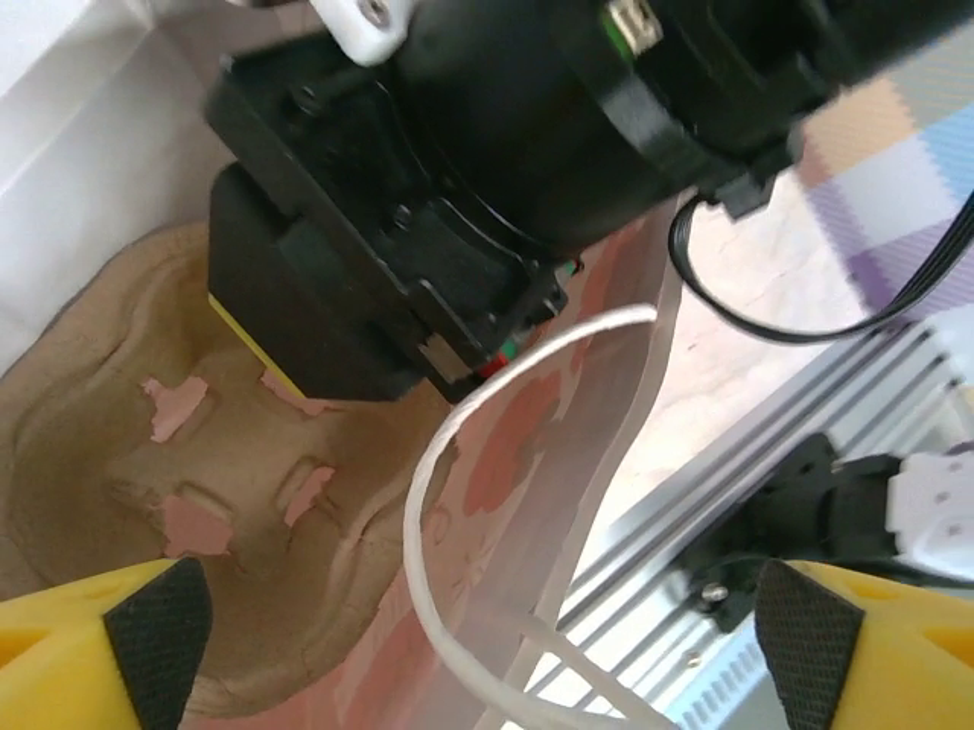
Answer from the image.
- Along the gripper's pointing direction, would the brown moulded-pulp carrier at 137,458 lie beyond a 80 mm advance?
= no
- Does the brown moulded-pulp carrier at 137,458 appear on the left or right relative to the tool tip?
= left
